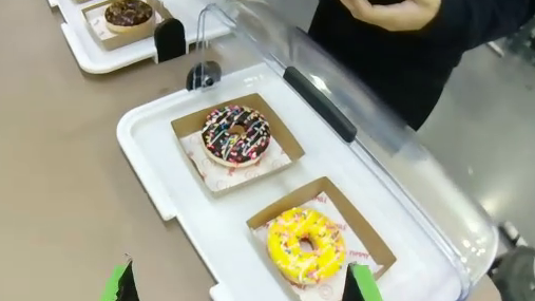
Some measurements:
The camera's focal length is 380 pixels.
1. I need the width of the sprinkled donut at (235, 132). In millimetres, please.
92 millimeters
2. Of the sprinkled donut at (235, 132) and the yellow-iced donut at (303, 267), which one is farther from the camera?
the sprinkled donut
